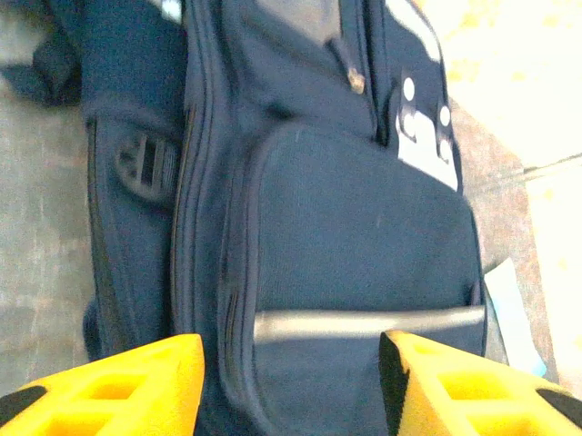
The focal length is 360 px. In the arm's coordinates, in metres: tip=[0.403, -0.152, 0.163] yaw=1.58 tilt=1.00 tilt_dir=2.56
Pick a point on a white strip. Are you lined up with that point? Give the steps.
White strip: pixel (294, 324)
Going straight down, the gripper lands at: (200, 347)
Gap right in the picture ≈ 0.047 m
Gap up in the picture ≈ 0.010 m
Picture right, in the arm's axes = (cos(yaw), sin(yaw)) = (cos(1.58), sin(1.58)) = (-0.009, 1.000)
Picture up, in the arm's axes = (-sin(yaw), cos(yaw)) = (-1.000, -0.009)
Move = gap right × picture right + gap up × picture up = 0.047 × (-0.009, 1.000) + 0.010 × (-1.000, -0.009) = (-0.010, 0.047) m
New position = tip + move = (0.403, -0.152) + (-0.010, 0.047) = (0.393, -0.105) m
Distance to move = √((-0.010)² + 0.047²) = 0.048 m
Lined up (within 0.02 m)? 0.048 ≥ 0.02, so no
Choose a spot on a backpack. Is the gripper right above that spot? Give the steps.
Backpack: pixel (282, 217)
Going straight down, the gripper lands at: (200, 347)
Gap right in the picture ≈ 0.038 m
Gap up in the picture ≈ 0.059 m
Picture right, in the arm's axes = (cos(yaw), sin(yaw)) = (cos(1.58), sin(1.58)) = (-0.009, 1.000)
Picture up, in the arm's axes = (-sin(yaw), cos(yaw)) = (-1.000, -0.009)
Move = gap right × picture right + gap up × picture up = 0.038 × (-0.009, 1.000) + 0.059 × (-1.000, -0.009) = (-0.059, 0.037) m
New position = tip + move = (0.403, -0.152) + (-0.059, 0.037) = (0.344, -0.115) m
Distance to move = √((-0.059)² + 0.037²) = 0.070 m
Lined up (within 0.02 m)? 0.070 ≥ 0.02, so no
